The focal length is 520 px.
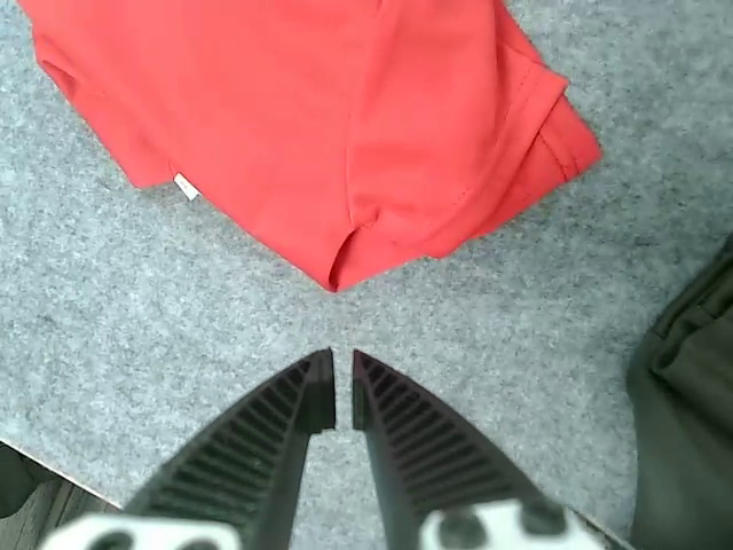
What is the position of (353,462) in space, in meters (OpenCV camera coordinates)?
(-0.006, 0.094, 0.262)

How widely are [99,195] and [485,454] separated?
0.247m

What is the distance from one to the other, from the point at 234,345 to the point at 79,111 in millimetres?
138

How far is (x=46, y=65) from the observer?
23.9 centimetres

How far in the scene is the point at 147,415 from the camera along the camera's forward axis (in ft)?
0.905

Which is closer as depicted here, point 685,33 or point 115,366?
point 685,33

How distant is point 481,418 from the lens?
25.0 centimetres

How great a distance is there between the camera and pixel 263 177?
0.217 m

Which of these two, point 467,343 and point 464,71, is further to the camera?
point 467,343

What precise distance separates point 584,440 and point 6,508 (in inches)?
36.42

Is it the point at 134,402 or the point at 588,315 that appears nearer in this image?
the point at 588,315

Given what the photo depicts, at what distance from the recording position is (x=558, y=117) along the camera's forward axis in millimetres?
228

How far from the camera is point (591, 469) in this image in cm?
24.5

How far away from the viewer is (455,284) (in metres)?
0.246

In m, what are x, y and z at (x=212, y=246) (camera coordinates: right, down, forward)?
(-0.077, -0.015, 0.263)

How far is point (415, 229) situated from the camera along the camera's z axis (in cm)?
21.6

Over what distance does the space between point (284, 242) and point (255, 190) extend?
2.5 cm

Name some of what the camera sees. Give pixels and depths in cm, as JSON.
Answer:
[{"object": "red shirt", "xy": [344, 115], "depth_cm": 20.5}]
